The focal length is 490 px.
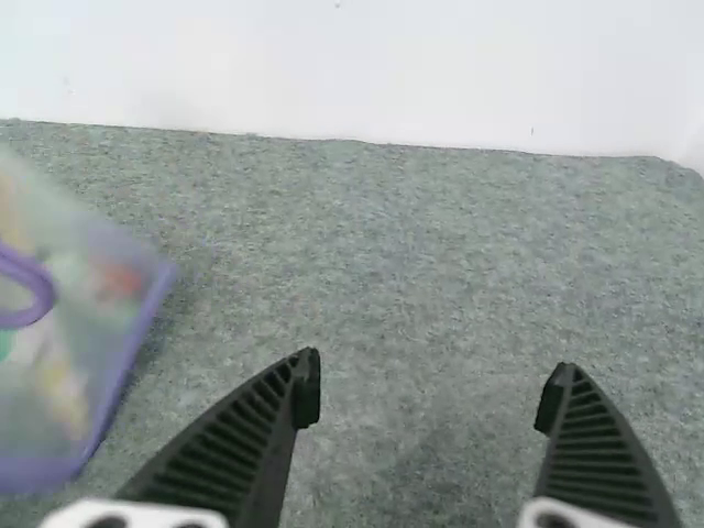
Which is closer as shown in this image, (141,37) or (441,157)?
(141,37)

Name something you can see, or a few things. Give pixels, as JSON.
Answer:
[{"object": "pouch", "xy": [61, 352]}]

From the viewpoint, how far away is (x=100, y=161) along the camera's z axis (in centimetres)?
43.9

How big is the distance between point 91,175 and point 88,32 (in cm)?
12.4

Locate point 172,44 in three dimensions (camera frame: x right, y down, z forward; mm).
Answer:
(-171, -197, 445)

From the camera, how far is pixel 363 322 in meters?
0.348

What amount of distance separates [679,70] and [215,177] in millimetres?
501

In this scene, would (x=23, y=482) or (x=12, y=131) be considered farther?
(x=12, y=131)

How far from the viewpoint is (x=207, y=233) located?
391 mm

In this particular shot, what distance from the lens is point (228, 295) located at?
34.9cm

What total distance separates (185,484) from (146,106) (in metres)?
0.475

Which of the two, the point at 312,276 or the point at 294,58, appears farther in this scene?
the point at 294,58

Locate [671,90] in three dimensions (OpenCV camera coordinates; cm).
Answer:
(34.3, -19.4, 55.3)

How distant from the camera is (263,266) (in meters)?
0.374

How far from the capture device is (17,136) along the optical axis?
44.7 cm

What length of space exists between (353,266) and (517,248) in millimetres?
149

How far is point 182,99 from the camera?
1.576ft

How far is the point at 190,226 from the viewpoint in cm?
39.4
